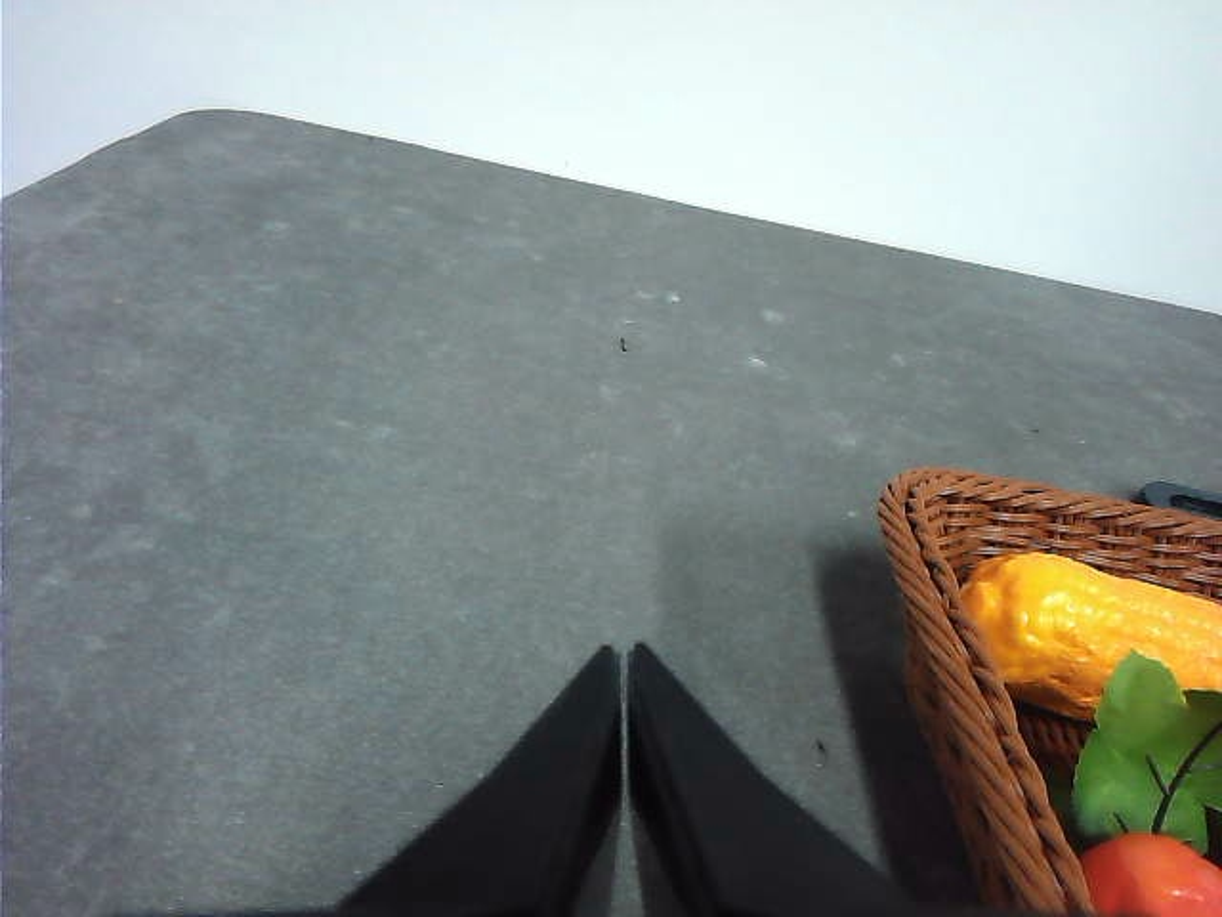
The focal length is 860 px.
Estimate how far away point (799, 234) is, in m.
0.731
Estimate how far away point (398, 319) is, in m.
0.457
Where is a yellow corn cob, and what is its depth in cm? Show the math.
Pixel: (1058, 621)
Endpoints: (1069, 715), (1110, 576)
Span in the image = √((1110 − 1069)² + (715 − 576)²) = 145 px
True span ≈ 4.5 cm
Depth = focal length × true span / span in the image = 860 × 4.5 / 145 = 26.7 cm
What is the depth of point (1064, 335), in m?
0.650
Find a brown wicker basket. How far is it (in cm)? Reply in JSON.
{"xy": [1007, 839], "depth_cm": 18.4}
